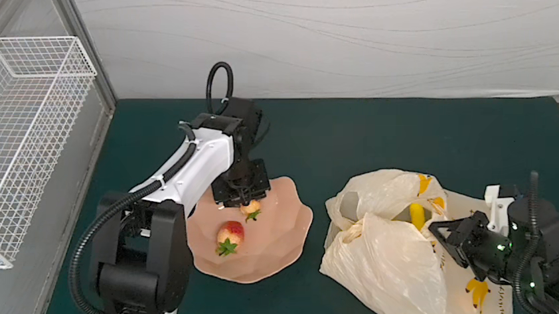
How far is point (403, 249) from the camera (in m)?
0.780
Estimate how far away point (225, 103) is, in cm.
81.8
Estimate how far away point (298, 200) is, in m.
0.994
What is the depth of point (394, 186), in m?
0.926
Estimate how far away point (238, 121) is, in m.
0.723
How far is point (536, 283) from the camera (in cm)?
61.0
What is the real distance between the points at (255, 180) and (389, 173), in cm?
26.7
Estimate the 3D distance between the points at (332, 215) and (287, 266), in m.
0.154
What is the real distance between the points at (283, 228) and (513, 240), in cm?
49.4
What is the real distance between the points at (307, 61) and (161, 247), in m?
0.764
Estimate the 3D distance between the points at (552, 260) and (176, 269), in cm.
45.0
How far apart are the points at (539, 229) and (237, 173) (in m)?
0.458
